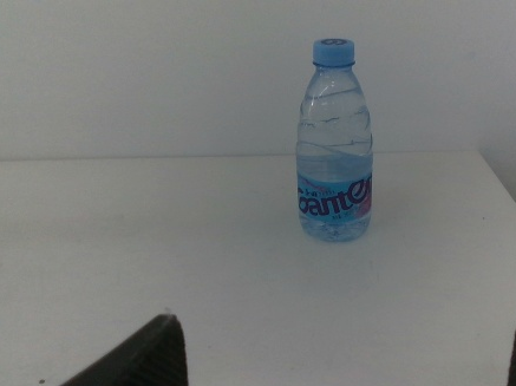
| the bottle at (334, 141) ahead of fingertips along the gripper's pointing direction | 12.2 in. |
